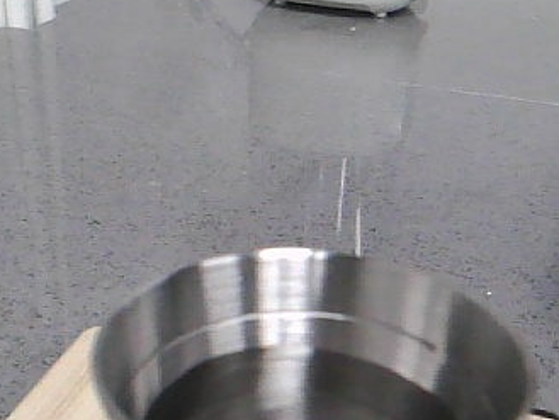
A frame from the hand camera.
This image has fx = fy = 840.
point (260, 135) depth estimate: 61.8 cm
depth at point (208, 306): 10.8 cm
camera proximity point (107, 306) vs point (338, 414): point (338, 414)
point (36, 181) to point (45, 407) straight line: 24.4 cm
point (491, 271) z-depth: 45.2 cm
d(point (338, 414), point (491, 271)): 36.0 cm
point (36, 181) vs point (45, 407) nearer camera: point (45, 407)
